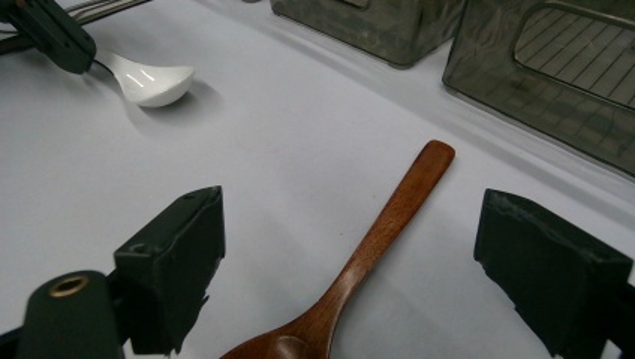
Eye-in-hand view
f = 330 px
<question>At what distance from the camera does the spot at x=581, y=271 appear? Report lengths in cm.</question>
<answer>6.1</answer>
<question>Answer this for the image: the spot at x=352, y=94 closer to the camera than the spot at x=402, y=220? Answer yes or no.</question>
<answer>no</answer>
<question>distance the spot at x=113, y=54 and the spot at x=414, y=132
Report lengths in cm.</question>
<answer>21.3</answer>
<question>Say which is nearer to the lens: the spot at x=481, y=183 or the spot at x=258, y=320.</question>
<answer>spot at x=258, y=320</answer>
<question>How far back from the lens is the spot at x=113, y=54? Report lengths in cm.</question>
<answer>22.8</answer>
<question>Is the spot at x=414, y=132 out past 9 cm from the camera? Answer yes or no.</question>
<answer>yes</answer>
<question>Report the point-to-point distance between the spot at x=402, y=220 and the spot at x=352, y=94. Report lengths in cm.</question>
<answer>10.0</answer>
